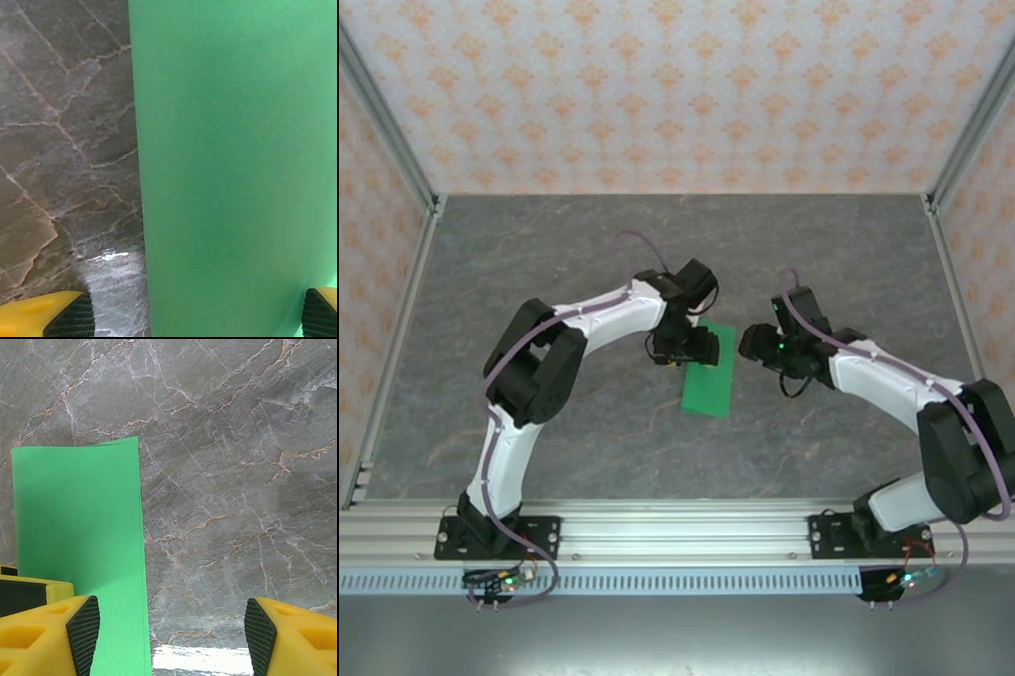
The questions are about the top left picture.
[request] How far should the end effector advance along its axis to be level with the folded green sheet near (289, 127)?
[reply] 1.1 cm
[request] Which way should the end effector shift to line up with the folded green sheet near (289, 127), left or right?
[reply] right
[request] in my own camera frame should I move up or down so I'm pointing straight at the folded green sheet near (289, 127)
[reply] up
